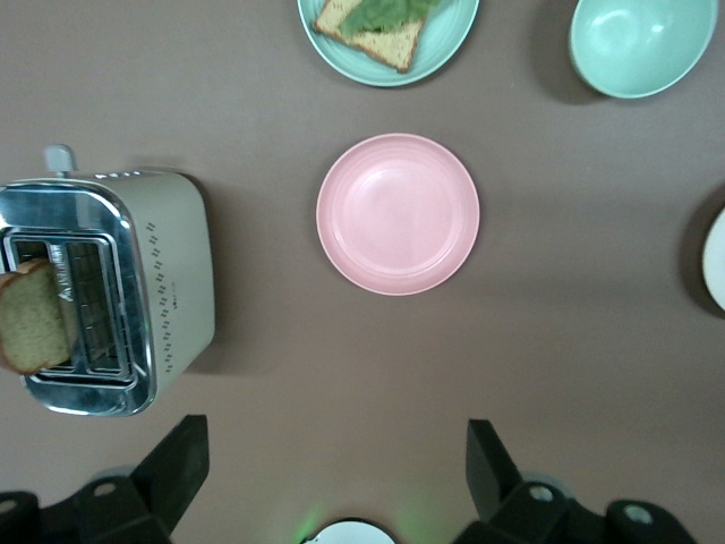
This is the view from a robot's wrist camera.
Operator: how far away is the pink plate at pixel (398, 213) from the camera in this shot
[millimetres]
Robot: 555 millimetres
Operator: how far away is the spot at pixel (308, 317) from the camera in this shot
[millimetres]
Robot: 604 millimetres
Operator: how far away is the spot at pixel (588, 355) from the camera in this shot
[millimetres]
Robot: 585 millimetres
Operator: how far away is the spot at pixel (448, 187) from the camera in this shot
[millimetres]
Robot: 537 millimetres
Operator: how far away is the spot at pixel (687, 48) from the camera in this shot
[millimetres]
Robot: 451 millimetres
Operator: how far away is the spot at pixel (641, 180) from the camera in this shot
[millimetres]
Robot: 520 millimetres
